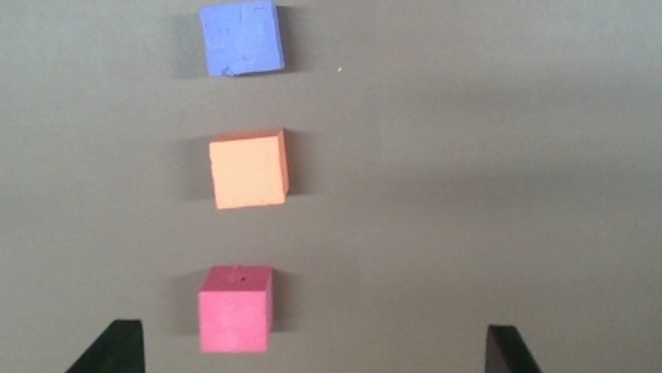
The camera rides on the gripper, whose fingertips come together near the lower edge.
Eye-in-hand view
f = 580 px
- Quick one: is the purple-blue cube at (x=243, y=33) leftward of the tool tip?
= yes
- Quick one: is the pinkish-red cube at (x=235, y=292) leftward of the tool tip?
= yes
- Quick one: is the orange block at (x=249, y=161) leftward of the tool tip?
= yes
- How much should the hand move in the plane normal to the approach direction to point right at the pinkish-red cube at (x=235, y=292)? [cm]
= 9.5 left; 10.8 down
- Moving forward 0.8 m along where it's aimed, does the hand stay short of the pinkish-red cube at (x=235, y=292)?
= no
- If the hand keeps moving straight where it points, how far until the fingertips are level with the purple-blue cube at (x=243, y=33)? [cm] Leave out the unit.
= 33.4
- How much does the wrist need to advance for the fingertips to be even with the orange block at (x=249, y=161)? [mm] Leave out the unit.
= 342
